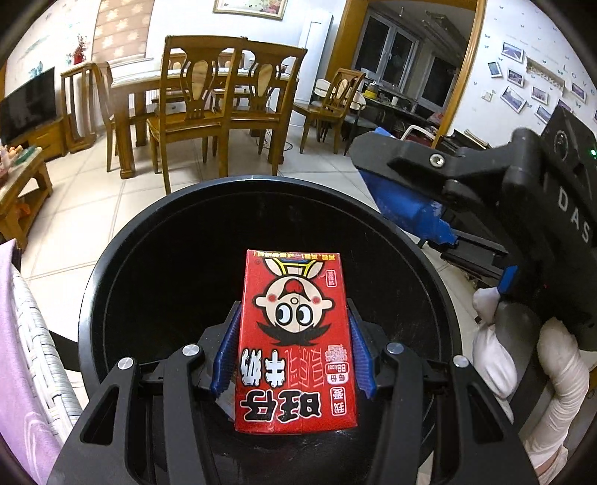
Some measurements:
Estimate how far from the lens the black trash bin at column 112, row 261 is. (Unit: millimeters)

125

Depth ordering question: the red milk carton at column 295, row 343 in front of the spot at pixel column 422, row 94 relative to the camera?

Yes

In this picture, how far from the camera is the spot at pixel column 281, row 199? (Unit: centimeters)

24.7

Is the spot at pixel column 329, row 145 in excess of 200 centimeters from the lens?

Yes

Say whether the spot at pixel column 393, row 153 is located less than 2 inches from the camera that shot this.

No

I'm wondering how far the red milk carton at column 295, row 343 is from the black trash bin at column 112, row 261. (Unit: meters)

0.135

